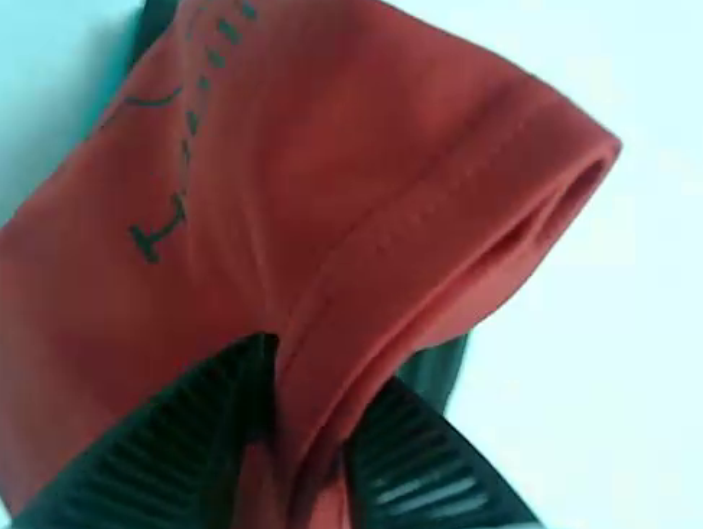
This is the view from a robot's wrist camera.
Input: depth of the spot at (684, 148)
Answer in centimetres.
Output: The camera is 37.9 centimetres from the spot at (684, 148).
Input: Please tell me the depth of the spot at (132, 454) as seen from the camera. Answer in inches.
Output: The camera is 3.7 inches from the spot at (132, 454).
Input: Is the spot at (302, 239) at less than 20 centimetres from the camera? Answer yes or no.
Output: yes
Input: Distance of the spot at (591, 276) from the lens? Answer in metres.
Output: 0.362 metres.
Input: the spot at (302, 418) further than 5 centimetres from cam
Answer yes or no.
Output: yes
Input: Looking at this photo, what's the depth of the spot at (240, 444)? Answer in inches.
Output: Estimated at 4.3 inches.
